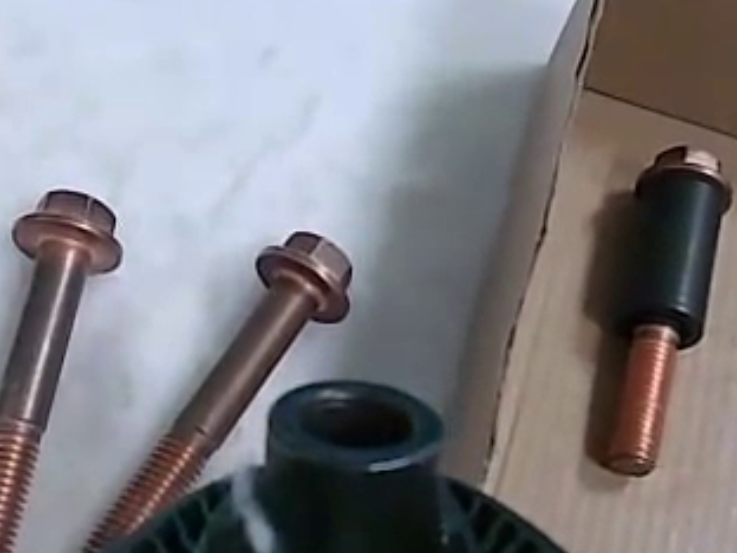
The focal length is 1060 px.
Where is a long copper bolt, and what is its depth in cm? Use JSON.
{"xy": [683, 194], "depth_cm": 25.5}
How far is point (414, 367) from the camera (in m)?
0.241
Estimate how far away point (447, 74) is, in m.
0.286
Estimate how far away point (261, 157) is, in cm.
25.8
